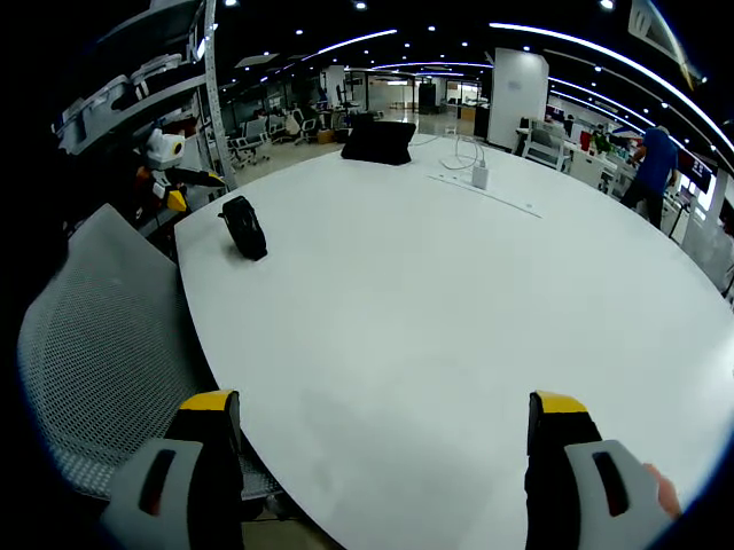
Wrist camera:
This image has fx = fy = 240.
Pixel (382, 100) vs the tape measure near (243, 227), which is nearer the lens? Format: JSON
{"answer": "tape measure near (243, 227)"}

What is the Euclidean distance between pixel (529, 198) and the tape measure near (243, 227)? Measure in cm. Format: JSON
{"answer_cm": 59.5}

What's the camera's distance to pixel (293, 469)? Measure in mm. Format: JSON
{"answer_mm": 143}

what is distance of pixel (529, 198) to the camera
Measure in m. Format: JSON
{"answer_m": 0.475}

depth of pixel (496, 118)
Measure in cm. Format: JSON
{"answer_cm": 398.8}

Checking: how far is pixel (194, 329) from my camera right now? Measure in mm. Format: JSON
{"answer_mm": 276}

